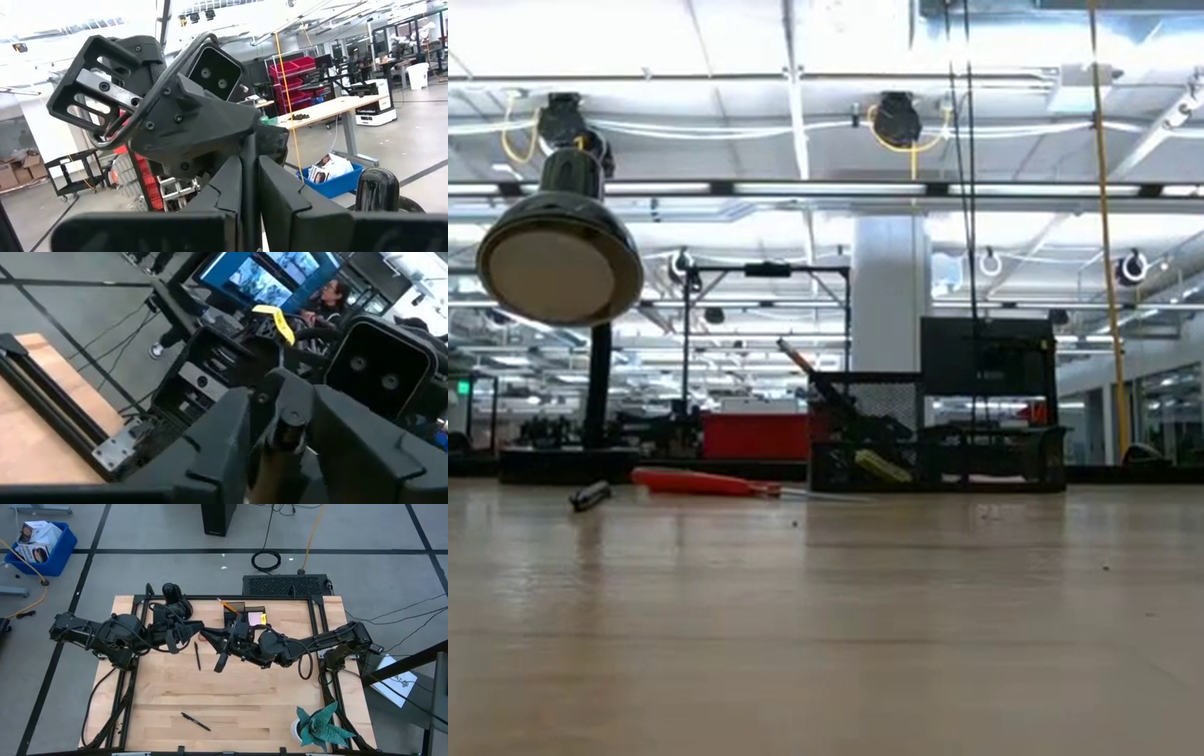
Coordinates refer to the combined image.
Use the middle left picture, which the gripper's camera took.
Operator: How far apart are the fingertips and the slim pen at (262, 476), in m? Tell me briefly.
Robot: Close to 0.024 meters.
